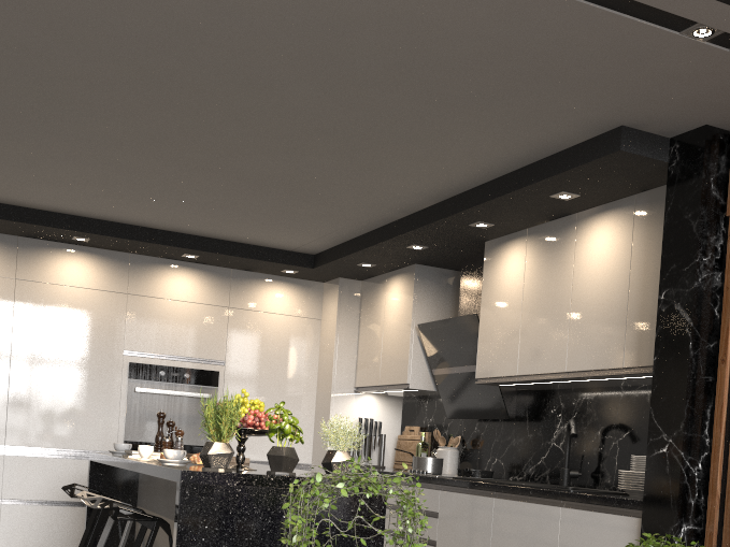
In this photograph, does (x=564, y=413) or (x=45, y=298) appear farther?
(x=45, y=298)

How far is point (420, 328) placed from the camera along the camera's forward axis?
627 cm

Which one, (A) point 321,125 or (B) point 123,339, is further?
(B) point 123,339

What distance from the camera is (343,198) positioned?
17.5 ft

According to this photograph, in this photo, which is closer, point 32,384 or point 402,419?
point 32,384

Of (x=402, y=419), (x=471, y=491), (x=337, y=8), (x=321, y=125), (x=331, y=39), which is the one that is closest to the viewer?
(x=337, y=8)

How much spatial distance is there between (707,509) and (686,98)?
1.56 metres

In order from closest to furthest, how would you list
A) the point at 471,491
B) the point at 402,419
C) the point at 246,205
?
1. the point at 471,491
2. the point at 246,205
3. the point at 402,419

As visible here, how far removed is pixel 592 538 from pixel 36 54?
2.97 m

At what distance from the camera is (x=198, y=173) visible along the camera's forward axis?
5079mm

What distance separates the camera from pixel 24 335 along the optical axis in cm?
641

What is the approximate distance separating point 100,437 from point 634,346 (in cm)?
388

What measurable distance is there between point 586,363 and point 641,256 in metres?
0.58

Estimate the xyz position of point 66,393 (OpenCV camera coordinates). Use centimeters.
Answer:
(-206, 82, 646)

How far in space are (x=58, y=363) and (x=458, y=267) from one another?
280 centimetres

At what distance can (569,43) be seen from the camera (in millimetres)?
3268

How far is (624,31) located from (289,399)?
454 centimetres

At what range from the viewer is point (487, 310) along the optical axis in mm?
5502

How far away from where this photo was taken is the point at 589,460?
16.6ft

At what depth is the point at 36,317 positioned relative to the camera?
6.46m

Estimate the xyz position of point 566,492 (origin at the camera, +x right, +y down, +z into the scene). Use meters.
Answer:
(0.94, 1.00, 4.26)

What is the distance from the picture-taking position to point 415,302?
21.0ft

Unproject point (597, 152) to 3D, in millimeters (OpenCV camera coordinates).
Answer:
(961, -490, 4062)
